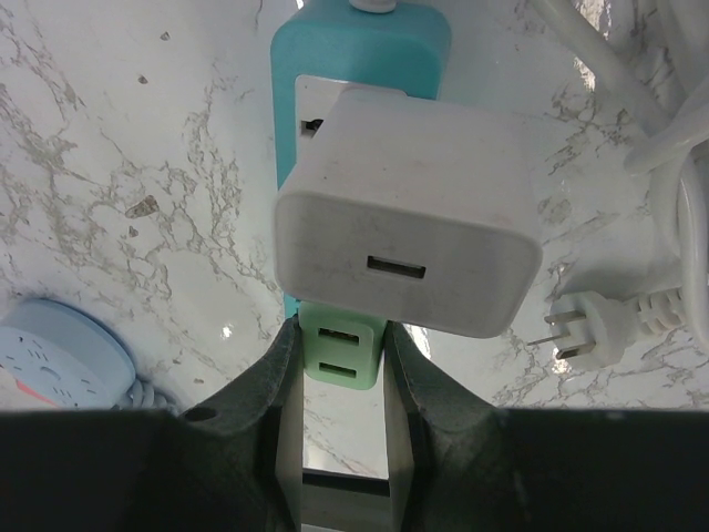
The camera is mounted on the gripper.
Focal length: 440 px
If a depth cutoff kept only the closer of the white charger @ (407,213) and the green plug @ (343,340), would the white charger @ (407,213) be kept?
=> yes
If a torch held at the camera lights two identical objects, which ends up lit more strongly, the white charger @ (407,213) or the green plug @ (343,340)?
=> the white charger
